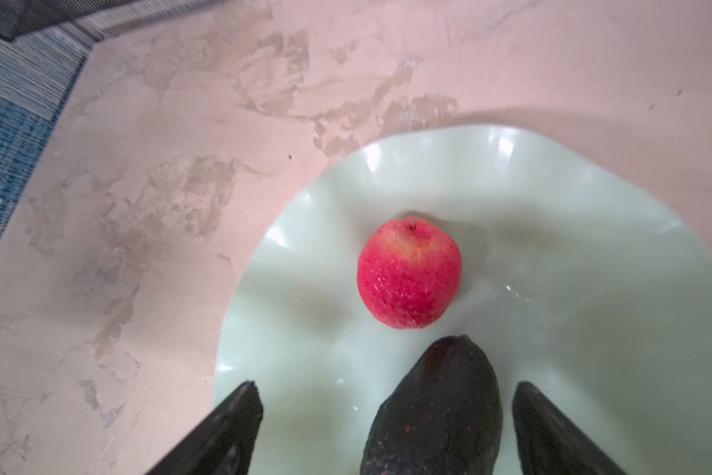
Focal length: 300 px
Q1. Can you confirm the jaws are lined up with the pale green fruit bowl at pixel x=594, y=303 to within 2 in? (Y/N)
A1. N.

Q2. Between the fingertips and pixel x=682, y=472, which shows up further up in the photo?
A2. The fingertips.

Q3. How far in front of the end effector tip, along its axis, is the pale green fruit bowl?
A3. Roughly 1.9 in.

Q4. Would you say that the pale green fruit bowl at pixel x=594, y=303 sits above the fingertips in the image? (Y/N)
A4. Y.

